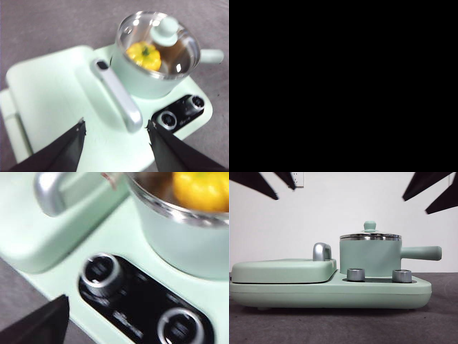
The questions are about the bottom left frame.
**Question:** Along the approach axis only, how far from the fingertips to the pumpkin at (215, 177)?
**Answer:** around 0.165 metres

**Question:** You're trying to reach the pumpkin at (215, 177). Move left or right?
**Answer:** right

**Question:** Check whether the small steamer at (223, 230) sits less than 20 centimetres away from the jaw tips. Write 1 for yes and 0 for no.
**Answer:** 1

